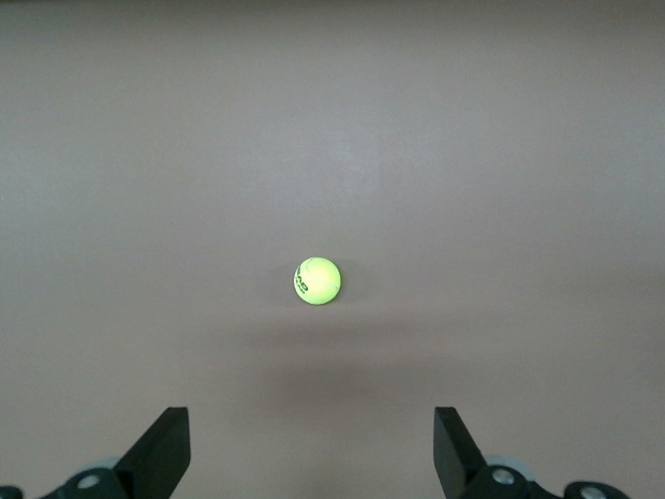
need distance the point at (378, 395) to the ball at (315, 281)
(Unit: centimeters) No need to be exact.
21
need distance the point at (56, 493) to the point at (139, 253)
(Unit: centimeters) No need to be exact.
58
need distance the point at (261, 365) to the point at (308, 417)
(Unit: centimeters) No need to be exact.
11
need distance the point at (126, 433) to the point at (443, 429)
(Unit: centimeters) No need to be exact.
67
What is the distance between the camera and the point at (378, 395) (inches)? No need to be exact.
25
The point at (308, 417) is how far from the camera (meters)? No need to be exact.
0.64
